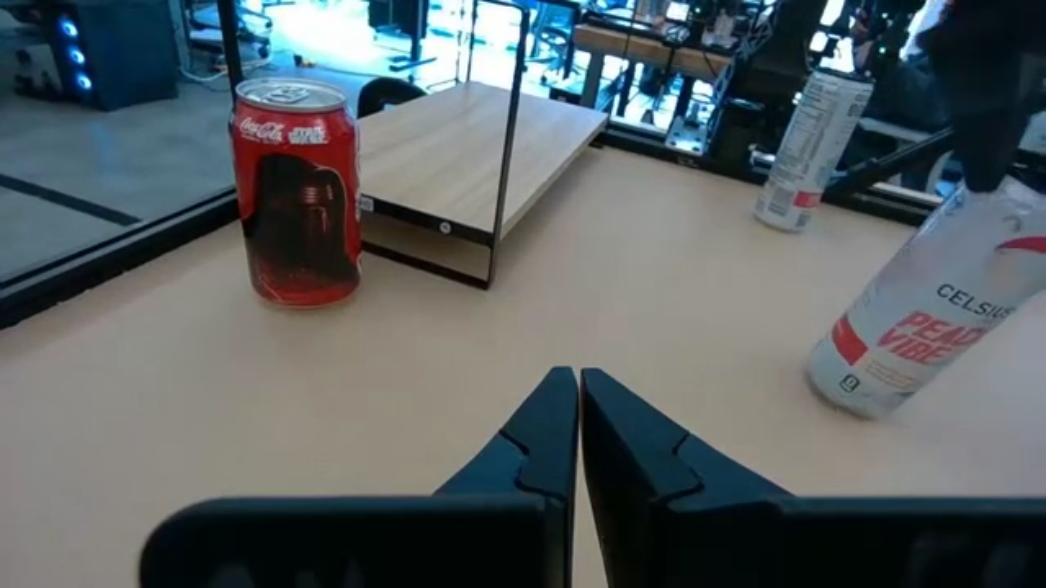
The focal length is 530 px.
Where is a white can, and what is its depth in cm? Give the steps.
Position in the image: (837, 92)
Edges: (785, 135), (838, 161)
Size in pixels = √((838 − 785)² + (161 − 135)²) = 59 px
True size ≈ 5.6 cm
Depth = focal length × true size ÷ size in pixels = 530 × 5.6 ÷ 59 = 50.3 cm
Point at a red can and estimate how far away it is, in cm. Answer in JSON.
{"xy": [296, 138], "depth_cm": 25.7}
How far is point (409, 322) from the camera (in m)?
0.333
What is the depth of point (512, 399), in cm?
29.0
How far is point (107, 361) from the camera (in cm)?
26.0
